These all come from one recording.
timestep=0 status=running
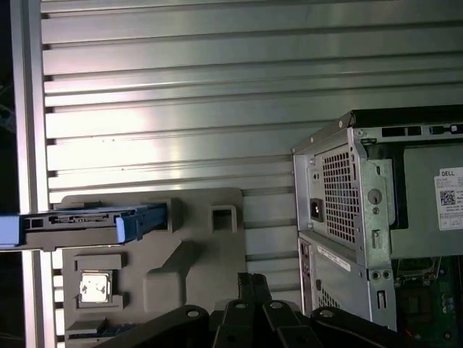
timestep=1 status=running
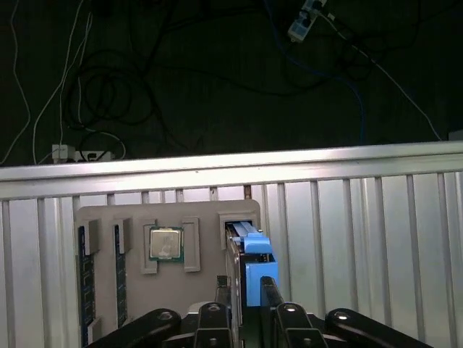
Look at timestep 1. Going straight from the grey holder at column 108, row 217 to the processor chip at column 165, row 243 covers 2.9 inches.
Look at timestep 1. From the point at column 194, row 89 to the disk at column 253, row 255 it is 42.7 inches.
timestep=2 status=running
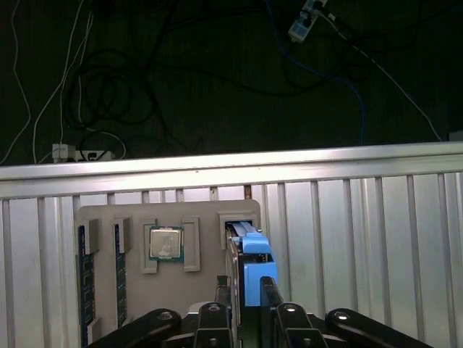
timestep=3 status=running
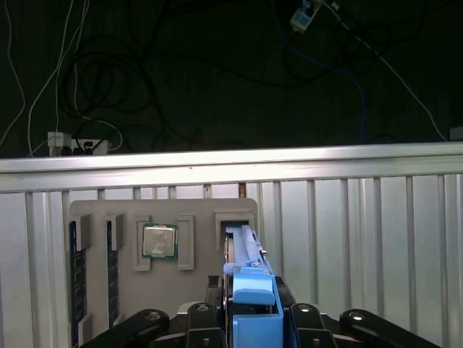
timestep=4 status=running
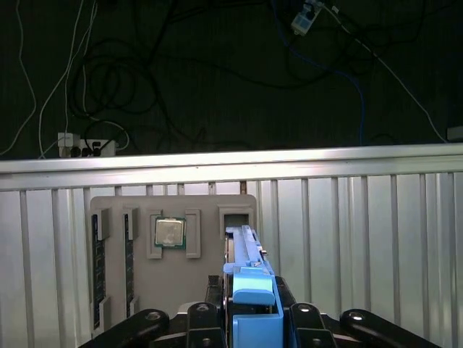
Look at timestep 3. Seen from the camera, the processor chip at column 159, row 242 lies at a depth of 12.0 inches.
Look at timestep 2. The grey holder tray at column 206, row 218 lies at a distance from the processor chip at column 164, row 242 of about 2.1 inches.
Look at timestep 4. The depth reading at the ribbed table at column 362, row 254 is 14.9 inches.
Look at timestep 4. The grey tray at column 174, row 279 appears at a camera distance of 14.1 inches.
